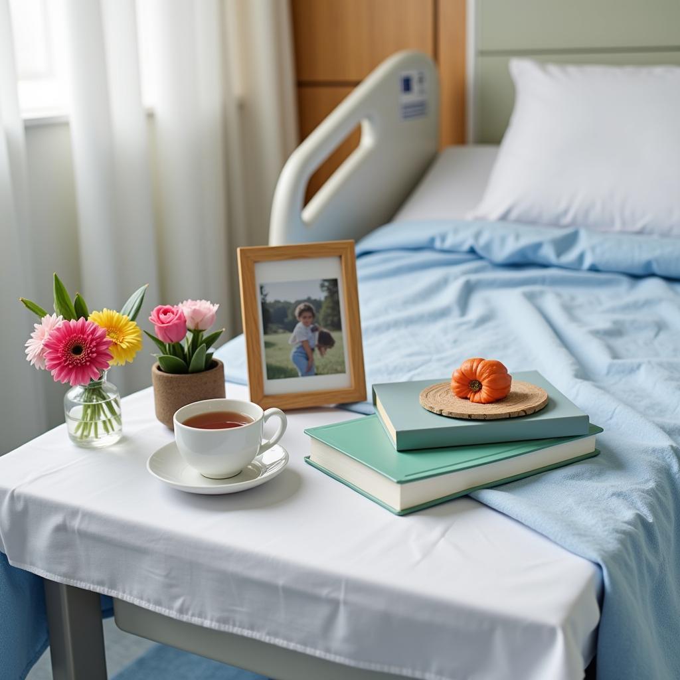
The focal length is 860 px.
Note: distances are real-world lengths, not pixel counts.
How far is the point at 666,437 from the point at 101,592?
65 cm

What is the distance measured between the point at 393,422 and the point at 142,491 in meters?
0.28

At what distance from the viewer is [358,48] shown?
2.55m

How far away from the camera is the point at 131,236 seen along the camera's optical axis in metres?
2.03

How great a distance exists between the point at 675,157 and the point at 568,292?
1.46ft

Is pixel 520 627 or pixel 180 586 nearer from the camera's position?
pixel 520 627

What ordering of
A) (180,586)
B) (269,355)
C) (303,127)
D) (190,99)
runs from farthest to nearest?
(303,127)
(190,99)
(269,355)
(180,586)

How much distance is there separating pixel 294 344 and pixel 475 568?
45cm

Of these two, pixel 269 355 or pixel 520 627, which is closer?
pixel 520 627

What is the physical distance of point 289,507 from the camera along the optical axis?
2.83 feet

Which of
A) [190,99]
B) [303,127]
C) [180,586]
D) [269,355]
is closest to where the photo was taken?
[180,586]

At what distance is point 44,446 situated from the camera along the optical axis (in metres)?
1.03

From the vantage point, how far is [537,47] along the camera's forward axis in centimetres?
232

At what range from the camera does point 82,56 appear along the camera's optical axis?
72.4 inches

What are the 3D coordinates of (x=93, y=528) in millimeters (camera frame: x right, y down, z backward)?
(-252, 193, -875)

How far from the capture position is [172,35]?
2.11 metres

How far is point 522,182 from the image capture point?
6.36 ft

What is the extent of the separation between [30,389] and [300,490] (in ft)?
3.45

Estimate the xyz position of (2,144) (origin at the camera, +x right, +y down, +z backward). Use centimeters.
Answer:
(-66, -38, -167)

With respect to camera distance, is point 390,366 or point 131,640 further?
point 131,640

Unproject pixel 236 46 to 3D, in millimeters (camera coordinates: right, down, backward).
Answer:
(-296, -843, -2453)

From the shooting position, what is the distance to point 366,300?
5.17ft

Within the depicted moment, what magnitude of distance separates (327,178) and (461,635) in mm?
2096
